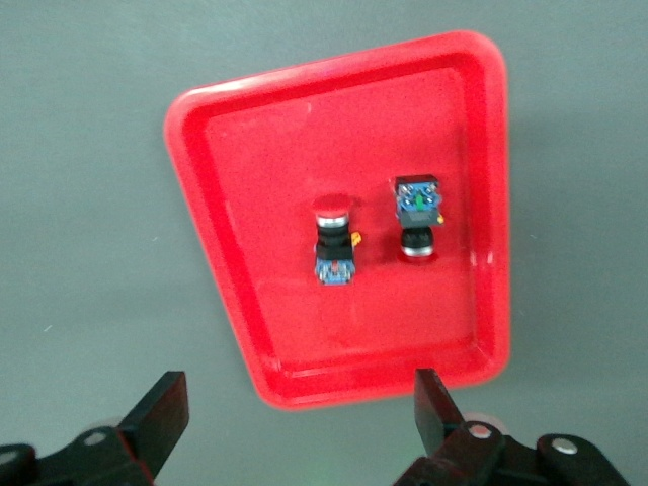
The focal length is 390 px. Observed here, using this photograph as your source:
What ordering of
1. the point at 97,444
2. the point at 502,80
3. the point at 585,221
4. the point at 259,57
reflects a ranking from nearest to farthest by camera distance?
the point at 97,444 < the point at 502,80 < the point at 259,57 < the point at 585,221

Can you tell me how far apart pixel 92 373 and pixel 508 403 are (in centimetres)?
48.3

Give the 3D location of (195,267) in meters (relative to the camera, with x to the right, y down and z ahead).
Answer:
(-0.130, 0.020, 0.388)

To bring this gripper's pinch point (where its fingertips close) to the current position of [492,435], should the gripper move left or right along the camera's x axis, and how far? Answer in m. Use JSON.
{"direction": "right", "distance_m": 0.054}

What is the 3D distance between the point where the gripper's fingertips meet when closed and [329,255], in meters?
0.191

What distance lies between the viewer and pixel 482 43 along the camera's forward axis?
279 millimetres

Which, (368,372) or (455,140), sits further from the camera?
(368,372)

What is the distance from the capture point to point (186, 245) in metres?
0.378

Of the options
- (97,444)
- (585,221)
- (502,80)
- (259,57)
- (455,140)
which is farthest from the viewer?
(585,221)

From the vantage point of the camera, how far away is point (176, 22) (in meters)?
0.299

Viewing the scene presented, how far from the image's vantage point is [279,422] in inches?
18.67

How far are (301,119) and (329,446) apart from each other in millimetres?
391

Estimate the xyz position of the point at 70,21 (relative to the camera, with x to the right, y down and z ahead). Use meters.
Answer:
(-0.197, -0.173, 0.299)

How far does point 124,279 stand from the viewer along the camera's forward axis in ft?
1.291

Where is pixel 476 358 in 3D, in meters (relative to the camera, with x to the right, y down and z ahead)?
(0.159, 0.119, 0.415)

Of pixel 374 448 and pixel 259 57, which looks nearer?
pixel 259 57

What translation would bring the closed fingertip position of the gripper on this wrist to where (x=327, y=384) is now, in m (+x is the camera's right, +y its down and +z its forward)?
(0.011, 0.089, 0.268)

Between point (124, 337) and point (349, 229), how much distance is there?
0.896 ft

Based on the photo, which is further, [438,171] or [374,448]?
[374,448]

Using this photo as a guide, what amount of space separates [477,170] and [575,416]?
0.345m

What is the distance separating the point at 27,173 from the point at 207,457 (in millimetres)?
386

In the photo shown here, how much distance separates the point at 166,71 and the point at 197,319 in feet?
0.787

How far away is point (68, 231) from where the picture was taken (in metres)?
0.372

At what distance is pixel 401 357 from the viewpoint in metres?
0.431

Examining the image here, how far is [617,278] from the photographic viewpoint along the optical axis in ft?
1.284

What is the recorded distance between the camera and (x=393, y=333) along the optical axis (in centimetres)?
41.9

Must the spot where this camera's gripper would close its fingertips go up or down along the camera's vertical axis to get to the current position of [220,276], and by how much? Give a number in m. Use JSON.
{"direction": "up", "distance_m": 0.035}
